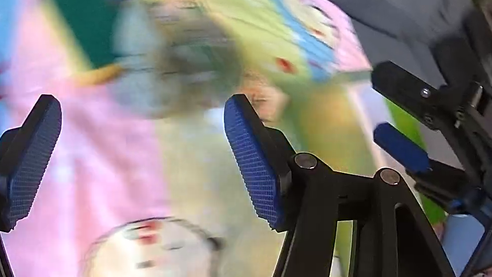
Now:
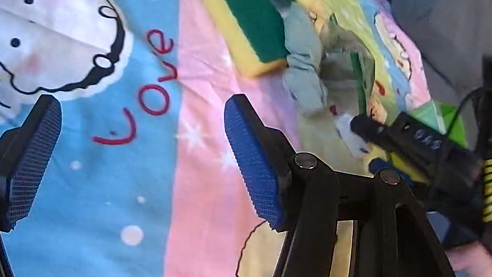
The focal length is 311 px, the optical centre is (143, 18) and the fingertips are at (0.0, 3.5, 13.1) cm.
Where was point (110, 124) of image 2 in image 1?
out of view
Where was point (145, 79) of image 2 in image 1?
out of view
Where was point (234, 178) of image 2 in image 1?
[71, 189]
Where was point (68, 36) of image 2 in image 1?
out of view
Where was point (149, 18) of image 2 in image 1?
out of view
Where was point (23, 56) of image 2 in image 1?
out of view
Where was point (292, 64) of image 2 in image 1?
[129, 66]
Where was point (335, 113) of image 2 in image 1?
[205, 107]
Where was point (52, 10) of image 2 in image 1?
out of view
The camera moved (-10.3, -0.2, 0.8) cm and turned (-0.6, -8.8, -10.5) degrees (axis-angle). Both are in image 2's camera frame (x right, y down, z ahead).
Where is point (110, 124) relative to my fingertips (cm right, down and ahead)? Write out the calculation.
In image 1: out of view, so can't triangulate
Depth ≈ 18.2 cm
Right of the camera ≈ -2.0 cm
Down from the camera ≈ 6.5 cm
Offset = (right, down, depth) − fingertips = (-2.0, 6.5, 18.2) − (0.0, 3.5, 13.1) = (-2.0, 3.0, 5.1) cm
If I closed now, would that point be between the fingertips? no
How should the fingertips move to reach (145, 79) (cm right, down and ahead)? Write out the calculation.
In image 1: out of view, so can't triangulate
Depth ≈ 20.9 cm
Right of the camera = (x − centre x) × depth / focal length = (145 − 143) × 20.9 / 311 = 0.1 cm
Down from the camera = (y − centre y) × depth / focal length = (79 − 18) × 20.9 / 311 = 4.1 cm
Offset = (right, down, depth) − fingertips = (0.1, 4.1, 20.9) − (0.0, 3.5, 13.1) = (0.1, 0.6, 7.8) cm
If I closed now, would that point be between the fingertips? no
